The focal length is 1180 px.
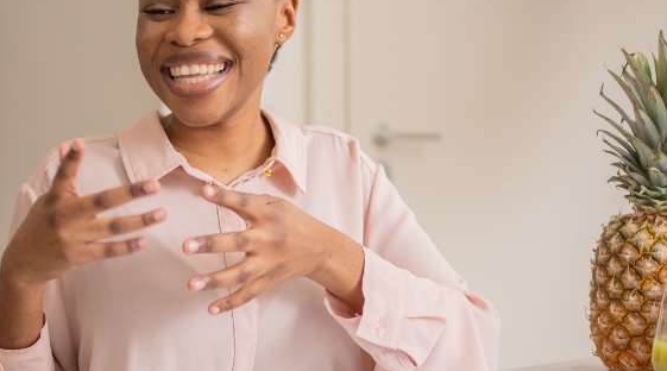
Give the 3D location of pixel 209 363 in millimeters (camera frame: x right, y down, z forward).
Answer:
(-171, 246, 1618)

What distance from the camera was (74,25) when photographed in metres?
3.23

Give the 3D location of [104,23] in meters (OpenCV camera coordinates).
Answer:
(-0.61, -0.43, 3.13)

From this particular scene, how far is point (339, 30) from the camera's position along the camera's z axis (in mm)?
3474

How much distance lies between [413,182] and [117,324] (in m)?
2.05

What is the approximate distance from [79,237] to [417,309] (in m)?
0.50

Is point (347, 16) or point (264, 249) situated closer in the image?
point (264, 249)

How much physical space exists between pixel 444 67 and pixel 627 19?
2.24ft

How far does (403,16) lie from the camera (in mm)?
3554

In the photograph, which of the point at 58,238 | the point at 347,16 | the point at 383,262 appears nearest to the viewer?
the point at 58,238

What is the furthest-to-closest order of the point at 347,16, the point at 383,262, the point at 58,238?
the point at 347,16, the point at 383,262, the point at 58,238

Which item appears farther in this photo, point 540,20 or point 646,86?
point 540,20

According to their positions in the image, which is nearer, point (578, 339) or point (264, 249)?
point (264, 249)

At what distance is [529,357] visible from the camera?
3776 mm

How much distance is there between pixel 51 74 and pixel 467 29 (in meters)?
1.26

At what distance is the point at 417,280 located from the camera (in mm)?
1631

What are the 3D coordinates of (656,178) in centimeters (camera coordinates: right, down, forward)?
(47, -1, 180)

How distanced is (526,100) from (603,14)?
39cm

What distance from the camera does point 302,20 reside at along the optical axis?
3.41 m

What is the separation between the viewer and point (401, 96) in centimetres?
356

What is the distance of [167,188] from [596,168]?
248cm

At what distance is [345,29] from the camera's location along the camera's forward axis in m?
3.48

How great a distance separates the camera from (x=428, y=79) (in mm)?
3606
